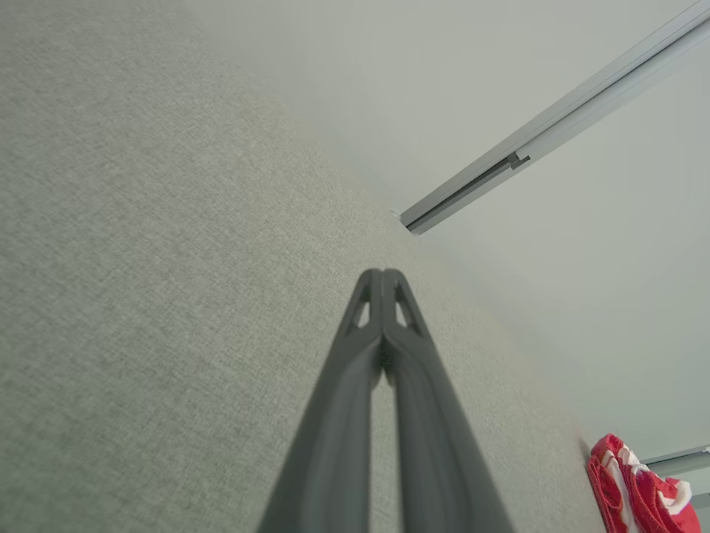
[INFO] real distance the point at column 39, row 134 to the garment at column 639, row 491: 25.4 inches.
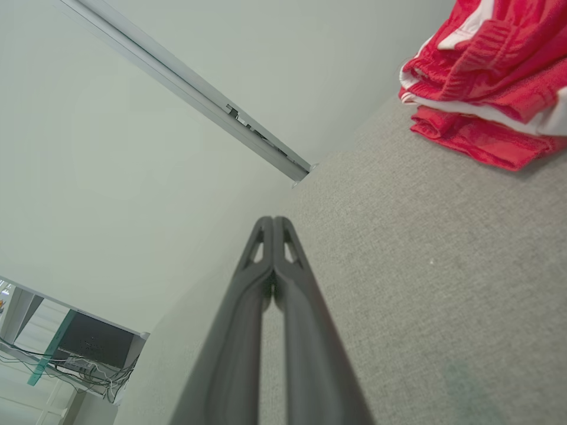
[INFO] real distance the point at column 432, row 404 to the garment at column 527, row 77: 7.2 inches.
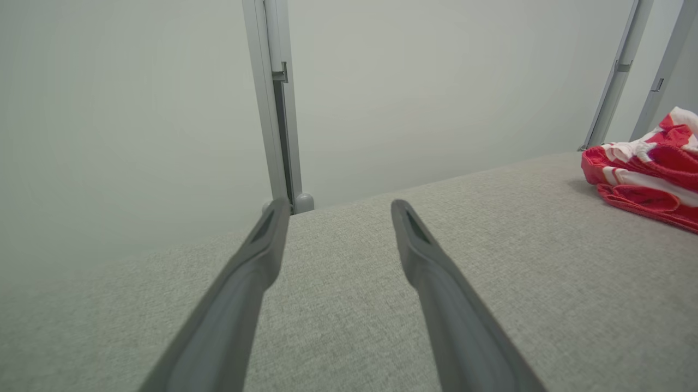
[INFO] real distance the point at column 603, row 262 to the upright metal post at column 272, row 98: 19.4 inches.
